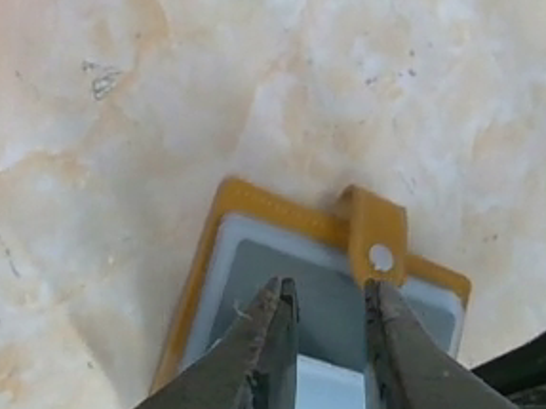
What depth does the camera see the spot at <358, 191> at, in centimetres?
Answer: Approx. 28.1 centimetres.
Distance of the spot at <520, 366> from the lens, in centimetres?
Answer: Approx. 21.2 centimetres.
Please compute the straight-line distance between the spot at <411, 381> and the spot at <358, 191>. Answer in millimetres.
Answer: Approx. 188 millimetres.
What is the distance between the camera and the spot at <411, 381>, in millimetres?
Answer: Approx. 95 millimetres.
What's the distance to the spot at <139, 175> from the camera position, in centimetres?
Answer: Approx. 25.5 centimetres.
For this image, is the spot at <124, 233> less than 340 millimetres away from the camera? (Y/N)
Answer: Y.
